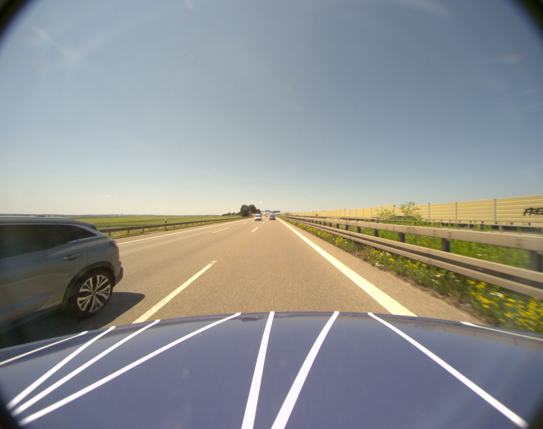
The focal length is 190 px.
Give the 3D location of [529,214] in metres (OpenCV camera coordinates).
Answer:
(28.03, -0.25, 20.79)

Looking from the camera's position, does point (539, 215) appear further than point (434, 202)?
No

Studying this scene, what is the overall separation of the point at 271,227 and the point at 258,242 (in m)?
11.6

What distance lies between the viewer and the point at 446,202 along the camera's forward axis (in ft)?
102

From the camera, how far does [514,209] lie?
2210 centimetres

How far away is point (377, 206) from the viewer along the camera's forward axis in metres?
51.4

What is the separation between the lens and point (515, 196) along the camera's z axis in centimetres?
2204

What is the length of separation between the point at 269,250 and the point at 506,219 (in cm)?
2689

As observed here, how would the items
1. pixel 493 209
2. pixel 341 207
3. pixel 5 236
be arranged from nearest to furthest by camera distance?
pixel 5 236 < pixel 493 209 < pixel 341 207

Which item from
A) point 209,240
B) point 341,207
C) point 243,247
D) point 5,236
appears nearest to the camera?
point 5,236

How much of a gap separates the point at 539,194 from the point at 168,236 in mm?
37437

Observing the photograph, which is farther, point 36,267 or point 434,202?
point 434,202

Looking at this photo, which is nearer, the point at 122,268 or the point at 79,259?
the point at 79,259

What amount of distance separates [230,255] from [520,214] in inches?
1291

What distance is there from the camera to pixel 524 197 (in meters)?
21.3

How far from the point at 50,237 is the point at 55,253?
25cm

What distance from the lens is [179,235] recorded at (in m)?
17.1

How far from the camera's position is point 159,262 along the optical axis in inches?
284

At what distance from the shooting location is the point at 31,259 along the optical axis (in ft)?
8.17

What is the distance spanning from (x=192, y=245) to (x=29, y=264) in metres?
9.42

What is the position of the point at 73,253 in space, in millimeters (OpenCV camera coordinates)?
(-3181, 591, 3042)

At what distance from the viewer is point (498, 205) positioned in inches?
932

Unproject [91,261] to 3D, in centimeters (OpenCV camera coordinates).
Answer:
(-294, 72, 309)
